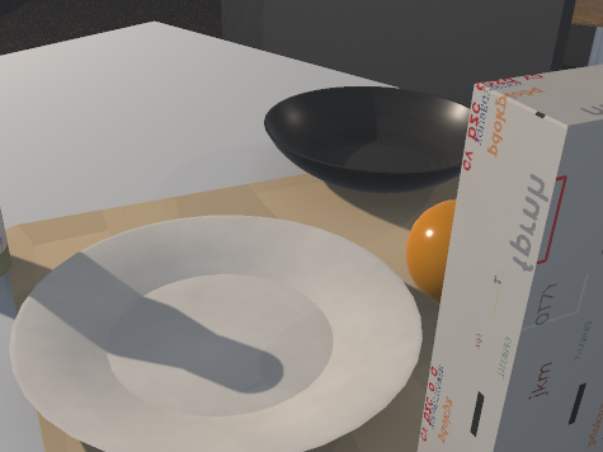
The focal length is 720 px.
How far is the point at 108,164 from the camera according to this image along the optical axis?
1.947 feet

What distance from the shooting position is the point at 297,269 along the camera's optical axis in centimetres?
44.4

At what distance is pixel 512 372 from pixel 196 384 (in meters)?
0.172

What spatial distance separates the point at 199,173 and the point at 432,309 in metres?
0.242

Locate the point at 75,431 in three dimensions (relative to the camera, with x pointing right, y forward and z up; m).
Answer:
(-0.097, 0.307, -0.088)

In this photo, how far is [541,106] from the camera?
214mm

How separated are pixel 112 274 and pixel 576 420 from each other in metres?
0.269

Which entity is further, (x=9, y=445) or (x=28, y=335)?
(x=28, y=335)

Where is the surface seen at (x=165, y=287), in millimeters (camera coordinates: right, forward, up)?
(-82, 432, -37)

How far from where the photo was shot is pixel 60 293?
40.1 cm

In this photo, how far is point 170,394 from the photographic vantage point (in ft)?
1.155

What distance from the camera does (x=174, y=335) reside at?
39.2 centimetres

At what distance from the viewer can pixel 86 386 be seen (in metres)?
0.346

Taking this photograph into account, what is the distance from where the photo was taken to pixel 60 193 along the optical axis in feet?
1.790

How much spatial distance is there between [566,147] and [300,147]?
1.335 ft
